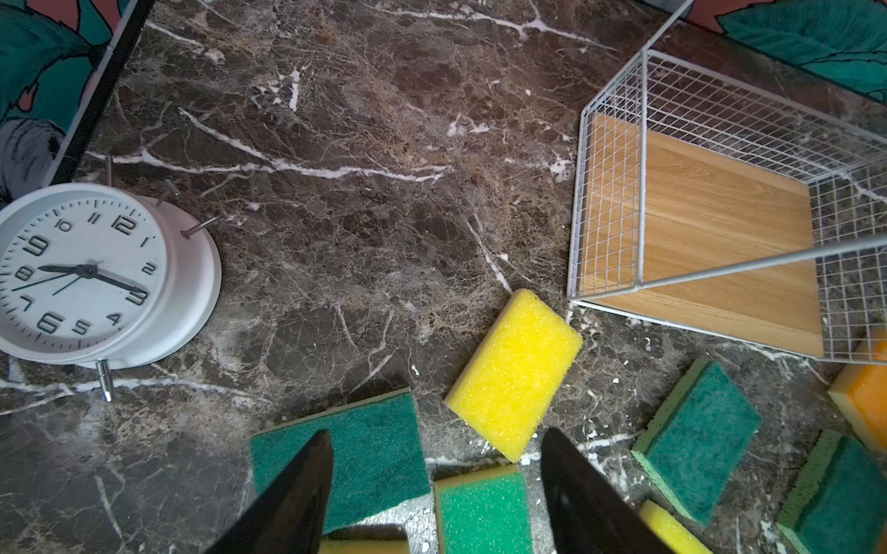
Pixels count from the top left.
Question: One person says the yellow sponge @ (506, 385) is left of the white alarm clock in the camera view; another says right. Which word did the correct person use: right or left?
Answer: Right.

Question: If a crop box centered on the white alarm clock were slid until it was centered on the green sponge @ (380, 476), would it slide right or left?
Answer: Right.

Question: If you swept your eyes up from the bottom edge of the picture, which of the white alarm clock or the yellow sponge @ (506, 385) would you come to first?
Answer: The yellow sponge.

Question: Ranked by vertical place in the image, with rank 1 nearest the top edge, which of the white alarm clock or the green sponge @ (380, 476) has the higher-numbered rank?
Answer: The green sponge.

Question: If the gripper sweeps from the far left of the camera view to the far right, does it pass the yellow sponge @ (506, 385) after or before passing its current position?
Answer: After.

